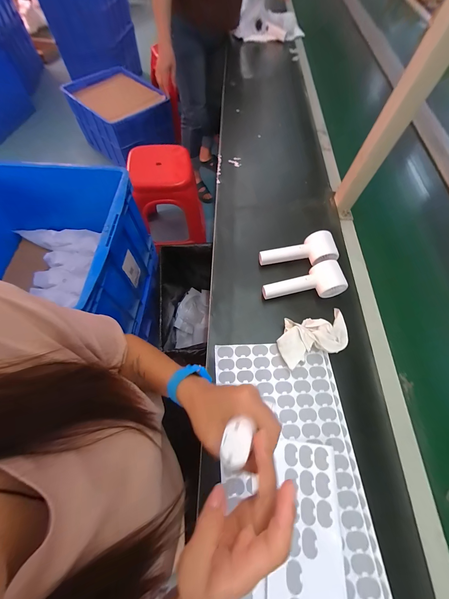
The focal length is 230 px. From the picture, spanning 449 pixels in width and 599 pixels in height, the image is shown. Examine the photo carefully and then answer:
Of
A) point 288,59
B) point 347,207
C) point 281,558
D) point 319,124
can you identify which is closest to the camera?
point 281,558

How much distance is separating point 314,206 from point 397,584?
2.187 feet

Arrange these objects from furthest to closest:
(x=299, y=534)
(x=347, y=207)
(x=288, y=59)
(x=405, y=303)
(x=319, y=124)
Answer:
(x=288, y=59) → (x=319, y=124) → (x=405, y=303) → (x=347, y=207) → (x=299, y=534)

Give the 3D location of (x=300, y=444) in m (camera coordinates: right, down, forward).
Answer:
(0.119, 0.227, 0.360)

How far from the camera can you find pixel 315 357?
1.381 feet

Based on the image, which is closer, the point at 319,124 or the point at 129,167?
the point at 319,124

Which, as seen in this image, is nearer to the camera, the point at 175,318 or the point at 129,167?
the point at 175,318

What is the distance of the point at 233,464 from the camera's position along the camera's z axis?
184mm

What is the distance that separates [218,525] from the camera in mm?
178

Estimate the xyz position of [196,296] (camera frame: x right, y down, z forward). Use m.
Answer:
(-0.140, -0.015, 1.157)

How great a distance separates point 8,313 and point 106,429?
5.26 inches

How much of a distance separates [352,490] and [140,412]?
0.33 meters

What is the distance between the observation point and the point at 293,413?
0.38 metres

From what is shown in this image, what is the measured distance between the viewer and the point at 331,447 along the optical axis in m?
0.35

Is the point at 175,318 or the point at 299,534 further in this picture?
the point at 175,318

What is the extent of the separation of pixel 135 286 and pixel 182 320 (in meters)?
0.31

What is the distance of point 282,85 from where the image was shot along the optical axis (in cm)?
103.5

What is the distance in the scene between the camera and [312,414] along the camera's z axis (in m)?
0.38

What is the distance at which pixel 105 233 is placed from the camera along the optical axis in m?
0.60

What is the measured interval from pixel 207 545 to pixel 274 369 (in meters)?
0.27

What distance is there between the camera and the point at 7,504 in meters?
0.15

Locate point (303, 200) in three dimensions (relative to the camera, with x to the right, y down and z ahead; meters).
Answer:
(0.202, -0.252, 0.584)

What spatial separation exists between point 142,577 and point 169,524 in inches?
1.62
